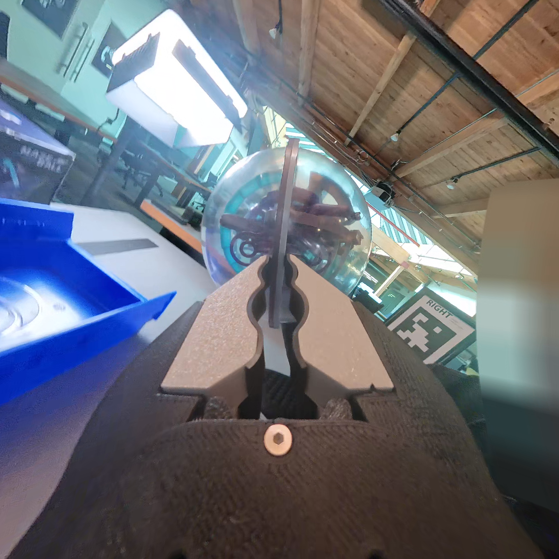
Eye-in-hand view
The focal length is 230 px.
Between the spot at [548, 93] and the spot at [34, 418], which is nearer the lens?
spot at [34, 418]
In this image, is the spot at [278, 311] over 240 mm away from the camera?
no
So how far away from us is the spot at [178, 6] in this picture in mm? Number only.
4435
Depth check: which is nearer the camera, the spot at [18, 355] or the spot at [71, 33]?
spot at [18, 355]
